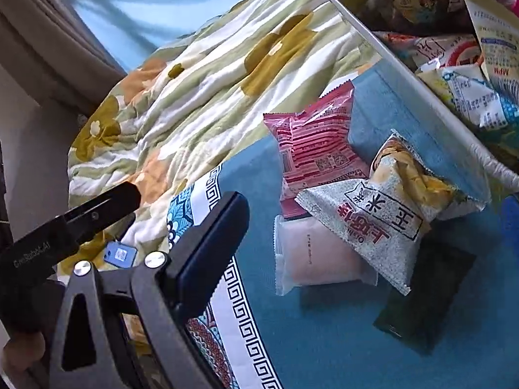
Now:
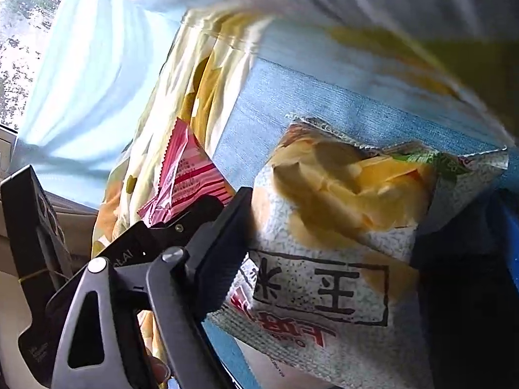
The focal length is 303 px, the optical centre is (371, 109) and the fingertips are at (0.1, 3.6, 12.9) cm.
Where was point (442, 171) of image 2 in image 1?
[456, 197]
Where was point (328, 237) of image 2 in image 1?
[407, 198]
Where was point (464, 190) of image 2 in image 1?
[463, 213]
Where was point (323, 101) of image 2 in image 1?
[409, 129]
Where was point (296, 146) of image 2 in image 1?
[404, 154]
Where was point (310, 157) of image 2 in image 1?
[411, 163]
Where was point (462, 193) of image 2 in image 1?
[461, 213]
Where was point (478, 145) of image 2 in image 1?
[475, 195]
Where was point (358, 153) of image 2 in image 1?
[424, 169]
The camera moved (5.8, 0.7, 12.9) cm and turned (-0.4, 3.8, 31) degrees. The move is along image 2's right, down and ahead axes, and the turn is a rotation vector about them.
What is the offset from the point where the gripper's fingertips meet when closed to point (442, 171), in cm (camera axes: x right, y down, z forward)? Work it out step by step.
Match in image 1: (456, 197)
Lens distortion: too large to triangulate
Estimated depth: about 11.0 cm
Right of the camera = (x - centre x) * depth / focal length = (442 - 371) * 11.0 / 303 = 2.6 cm
Down from the camera = (y - centre y) * depth / focal length = (171 - 109) * 11.0 / 303 = 2.3 cm
From the fingertips = (right, down, depth) - fingertips = (2.6, 2.3, 11.0) - (0.1, 3.6, 12.9) = (2.5, -1.3, -1.9) cm
Would closing now pinch that exact spot? maybe
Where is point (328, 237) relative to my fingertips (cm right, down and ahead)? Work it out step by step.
Match in image 1: (407, 198)
Lens distortion: too large to triangulate
Estimated depth: about 9.0 cm
Right of the camera: about -1.4 cm
Down from the camera: about 4.1 cm
From the fingertips = (right, down, depth) - fingertips = (-1.4, 4.1, 9.0) - (0.1, 3.6, 12.9) = (-1.5, 0.5, -3.9) cm
Would closing now pinch that exact spot? maybe
